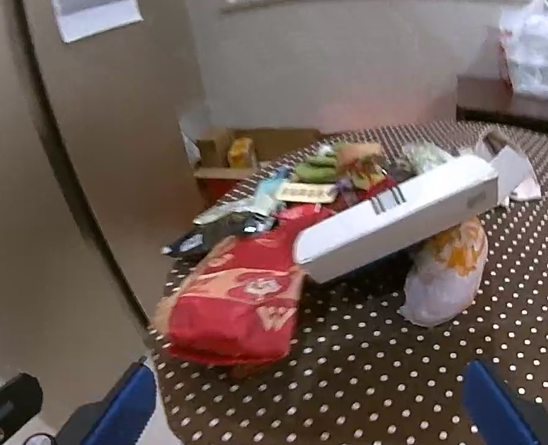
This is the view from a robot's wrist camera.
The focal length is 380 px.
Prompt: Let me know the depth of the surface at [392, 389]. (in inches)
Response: 7

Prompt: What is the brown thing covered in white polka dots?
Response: A tablecloth

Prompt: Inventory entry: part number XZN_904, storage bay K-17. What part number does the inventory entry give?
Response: The part number in the entry is XZN_904.

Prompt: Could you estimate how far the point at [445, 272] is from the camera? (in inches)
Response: 7

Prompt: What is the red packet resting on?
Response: The spotted table

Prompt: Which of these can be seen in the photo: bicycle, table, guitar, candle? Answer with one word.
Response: Table

